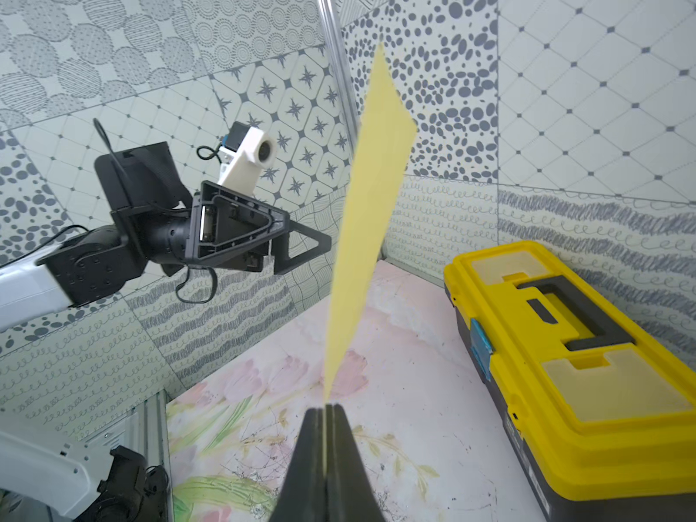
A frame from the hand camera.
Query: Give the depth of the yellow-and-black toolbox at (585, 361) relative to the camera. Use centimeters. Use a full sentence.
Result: Looking through the camera, the yellow-and-black toolbox at (585, 361) is about 35.5 centimetres away.
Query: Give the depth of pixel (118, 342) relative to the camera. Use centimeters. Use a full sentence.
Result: Looking through the camera, pixel (118, 342) is about 62.8 centimetres away.
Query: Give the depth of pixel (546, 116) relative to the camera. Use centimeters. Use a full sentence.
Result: Looking through the camera, pixel (546, 116) is about 47.1 centimetres away.
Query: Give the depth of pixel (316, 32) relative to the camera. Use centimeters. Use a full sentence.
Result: Looking through the camera, pixel (316, 32) is about 70.5 centimetres away.
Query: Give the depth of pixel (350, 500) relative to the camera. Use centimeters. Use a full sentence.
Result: Looking through the camera, pixel (350, 500) is about 6.0 centimetres away.
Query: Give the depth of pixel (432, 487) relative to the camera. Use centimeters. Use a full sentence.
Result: Looking through the camera, pixel (432, 487) is about 44.3 centimetres away.
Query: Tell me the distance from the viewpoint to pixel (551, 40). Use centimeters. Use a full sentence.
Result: The range from the camera to pixel (551, 40) is 42.6 centimetres.
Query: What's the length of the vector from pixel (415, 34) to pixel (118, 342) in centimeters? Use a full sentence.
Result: Pixel (118, 342) lies at a distance from pixel (415, 34) of about 88.3 centimetres.
